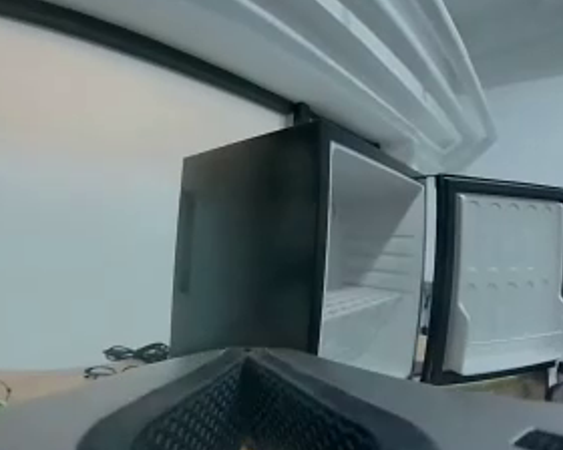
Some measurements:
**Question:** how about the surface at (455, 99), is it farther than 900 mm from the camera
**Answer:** Yes

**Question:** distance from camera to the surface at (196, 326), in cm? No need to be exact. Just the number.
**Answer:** 52

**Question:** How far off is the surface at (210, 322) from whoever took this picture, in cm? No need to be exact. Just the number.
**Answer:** 48

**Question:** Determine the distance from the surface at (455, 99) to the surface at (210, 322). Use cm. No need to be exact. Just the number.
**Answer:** 222

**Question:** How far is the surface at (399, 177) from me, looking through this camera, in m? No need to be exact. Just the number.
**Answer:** 0.55

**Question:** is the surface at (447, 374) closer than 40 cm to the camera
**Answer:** No

